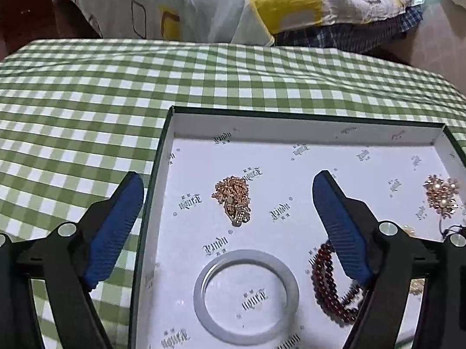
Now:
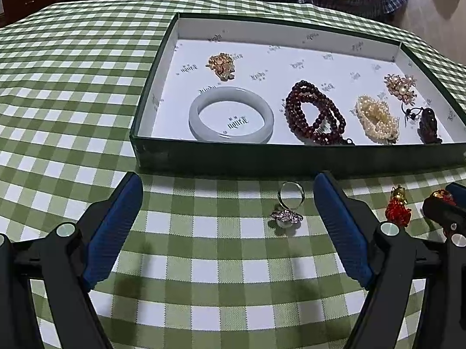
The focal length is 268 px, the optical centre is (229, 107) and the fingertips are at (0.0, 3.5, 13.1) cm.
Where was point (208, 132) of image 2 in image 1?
[219, 331]
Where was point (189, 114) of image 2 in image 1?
[193, 298]
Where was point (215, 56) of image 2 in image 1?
[224, 183]
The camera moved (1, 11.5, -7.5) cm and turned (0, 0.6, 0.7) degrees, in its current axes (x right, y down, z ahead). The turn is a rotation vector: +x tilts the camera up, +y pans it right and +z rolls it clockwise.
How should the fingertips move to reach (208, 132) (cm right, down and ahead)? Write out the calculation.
Match in image 1: (219, 331)
Lens distortion: too large to triangulate
Depth: about 19.8 cm
Right of the camera = (x - centre x) * depth / focal length = (208 - 229) * 19.8 / 268 = -1.6 cm
Down from the camera = (y - centre y) * depth / focal length = (132 - 107) * 19.8 / 268 = 1.8 cm
From the fingertips = (right, down, depth) - fingertips = (-1.6, 1.8, 19.8) - (0.0, 3.5, 13.1) = (-1.6, -1.7, 6.7) cm
If I closed now, would that point be between the fingertips? no
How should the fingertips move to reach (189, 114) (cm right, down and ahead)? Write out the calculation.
Match in image 1: (193, 298)
Lens distortion: too large to triangulate
Depth: about 21.0 cm
Right of the camera = (x - centre x) * depth / focal length = (189 - 229) * 21.0 / 268 = -3.1 cm
Down from the camera = (y - centre y) * depth / focal length = (114 - 107) * 21.0 / 268 = 0.5 cm
From the fingertips = (right, down, depth) - fingertips = (-3.1, 0.5, 21.0) - (0.0, 3.5, 13.1) = (-3.1, -3.0, 7.9) cm
If I closed now, would that point be between the fingertips? no
